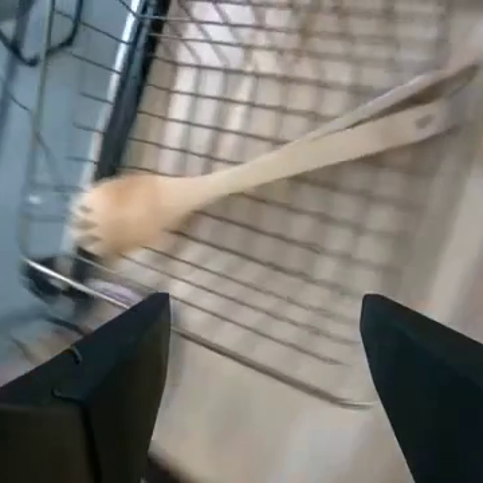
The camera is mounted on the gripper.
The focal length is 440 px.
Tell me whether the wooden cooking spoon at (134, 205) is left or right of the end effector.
left
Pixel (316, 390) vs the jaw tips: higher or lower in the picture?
lower
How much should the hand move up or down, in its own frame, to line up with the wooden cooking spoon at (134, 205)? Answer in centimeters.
3.2 down
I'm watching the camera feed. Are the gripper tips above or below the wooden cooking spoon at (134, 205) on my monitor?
below
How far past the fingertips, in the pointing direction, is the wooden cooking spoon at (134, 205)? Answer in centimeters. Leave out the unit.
23.5
